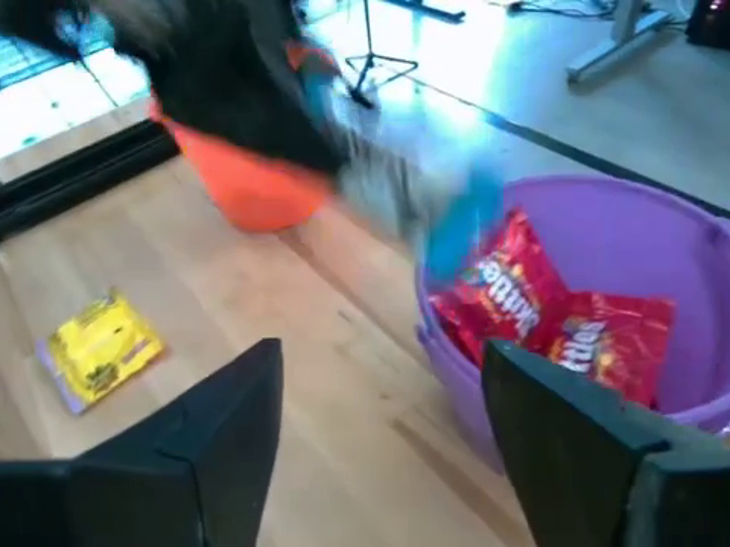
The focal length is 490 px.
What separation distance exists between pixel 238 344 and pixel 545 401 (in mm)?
307

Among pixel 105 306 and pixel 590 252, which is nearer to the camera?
pixel 590 252

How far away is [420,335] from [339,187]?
0.075m

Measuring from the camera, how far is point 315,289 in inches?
15.32

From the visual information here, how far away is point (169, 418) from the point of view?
0.218ft

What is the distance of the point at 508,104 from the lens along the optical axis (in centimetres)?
218.2

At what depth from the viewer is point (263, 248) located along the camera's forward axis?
42.8 centimetres

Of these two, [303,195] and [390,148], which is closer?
[390,148]

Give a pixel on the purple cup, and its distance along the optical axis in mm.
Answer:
[669,260], 257 mm

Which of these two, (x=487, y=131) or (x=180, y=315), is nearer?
(x=180, y=315)

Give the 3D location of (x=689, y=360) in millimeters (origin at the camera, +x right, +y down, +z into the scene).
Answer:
(156, 42, 243)

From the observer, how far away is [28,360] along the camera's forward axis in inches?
14.46

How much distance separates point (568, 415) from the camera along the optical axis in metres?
0.074

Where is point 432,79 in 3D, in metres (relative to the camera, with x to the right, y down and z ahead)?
(0.326, -0.943, 2.413)

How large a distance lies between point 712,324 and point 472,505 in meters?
0.150

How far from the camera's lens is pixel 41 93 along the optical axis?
2.825m

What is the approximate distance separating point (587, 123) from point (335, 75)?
6.749 ft

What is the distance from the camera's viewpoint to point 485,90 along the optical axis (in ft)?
7.515
